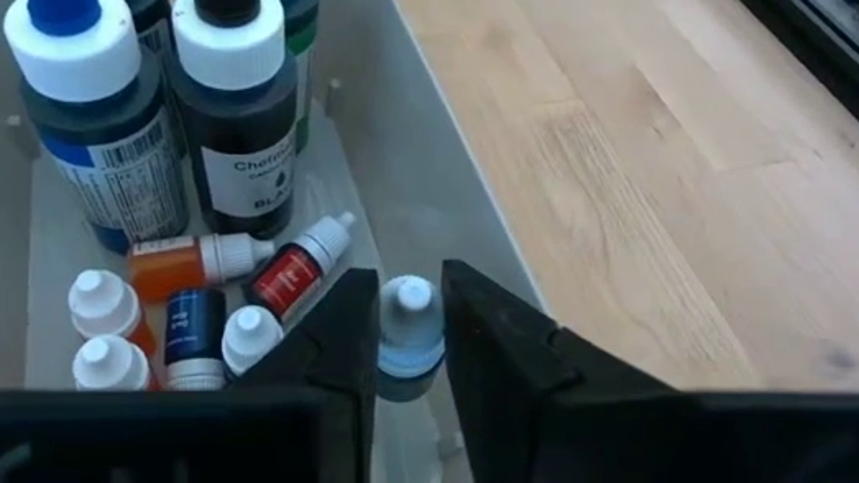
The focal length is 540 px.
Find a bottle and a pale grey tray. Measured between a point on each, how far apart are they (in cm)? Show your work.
Bottle: pixel (89, 87), depth ≈ 12.6 cm
Pale grey tray: pixel (385, 168), depth ≈ 19.9 cm
Offset in the image plane ≈ 7.6 cm
Depth offset = 19.9 - 12.6 = 7.3 cm
Distance = √(offset in the image plane² + depth offset²) = √(7.6² + 7.3²) = 10.5 cm
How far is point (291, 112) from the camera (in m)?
0.156
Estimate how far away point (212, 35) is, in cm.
12.7
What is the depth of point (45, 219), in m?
0.198
